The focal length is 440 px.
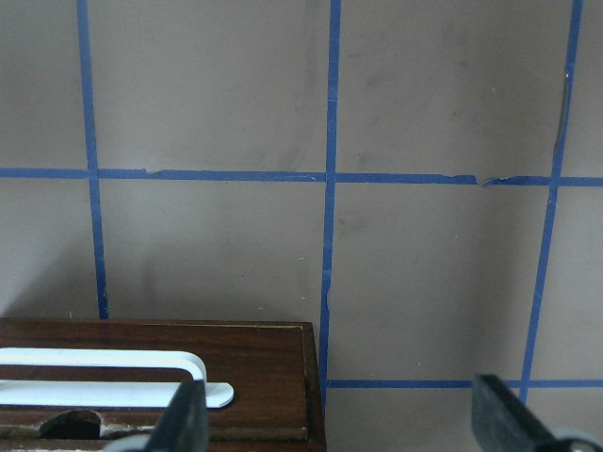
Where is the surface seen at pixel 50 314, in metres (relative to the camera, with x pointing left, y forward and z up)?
(0.282, 0.477, -0.101)

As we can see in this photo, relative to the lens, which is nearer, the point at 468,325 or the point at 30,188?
the point at 30,188

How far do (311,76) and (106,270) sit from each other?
296 mm

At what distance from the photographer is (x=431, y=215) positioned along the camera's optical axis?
1.521 feet

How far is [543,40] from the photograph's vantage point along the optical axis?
43.0 cm

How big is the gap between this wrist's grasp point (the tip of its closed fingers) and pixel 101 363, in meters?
0.228

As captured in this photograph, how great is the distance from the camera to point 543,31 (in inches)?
16.87

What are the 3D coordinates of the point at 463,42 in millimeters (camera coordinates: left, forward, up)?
(-154, 429, 178)

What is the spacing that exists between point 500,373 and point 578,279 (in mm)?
138

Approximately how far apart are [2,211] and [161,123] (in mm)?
193

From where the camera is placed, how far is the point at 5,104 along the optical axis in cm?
42.8

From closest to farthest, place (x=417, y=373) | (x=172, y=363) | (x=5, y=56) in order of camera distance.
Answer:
1. (x=172, y=363)
2. (x=5, y=56)
3. (x=417, y=373)

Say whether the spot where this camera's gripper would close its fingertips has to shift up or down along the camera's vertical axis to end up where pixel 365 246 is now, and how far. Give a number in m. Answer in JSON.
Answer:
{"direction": "up", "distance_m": 0.035}

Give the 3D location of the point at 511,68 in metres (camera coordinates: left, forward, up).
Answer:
(-0.205, 0.435, 0.155)

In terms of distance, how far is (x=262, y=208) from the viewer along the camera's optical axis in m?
0.457

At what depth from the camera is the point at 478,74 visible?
435mm

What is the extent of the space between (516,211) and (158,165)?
37.9 cm

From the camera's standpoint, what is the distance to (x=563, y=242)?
0.474m

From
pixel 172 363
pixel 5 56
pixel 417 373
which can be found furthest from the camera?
pixel 417 373

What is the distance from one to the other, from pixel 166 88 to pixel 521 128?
1.187 ft

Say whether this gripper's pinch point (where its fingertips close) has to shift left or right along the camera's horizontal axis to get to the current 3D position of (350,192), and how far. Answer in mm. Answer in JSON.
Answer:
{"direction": "right", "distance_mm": 35}

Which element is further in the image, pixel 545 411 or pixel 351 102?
pixel 545 411

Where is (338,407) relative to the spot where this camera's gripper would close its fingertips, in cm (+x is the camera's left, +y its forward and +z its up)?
(-2.6, 34.9, -15.5)

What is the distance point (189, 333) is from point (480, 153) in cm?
35.4

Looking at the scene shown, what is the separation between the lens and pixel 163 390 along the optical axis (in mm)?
323

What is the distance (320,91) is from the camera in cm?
43.5

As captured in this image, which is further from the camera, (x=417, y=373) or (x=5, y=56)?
(x=417, y=373)
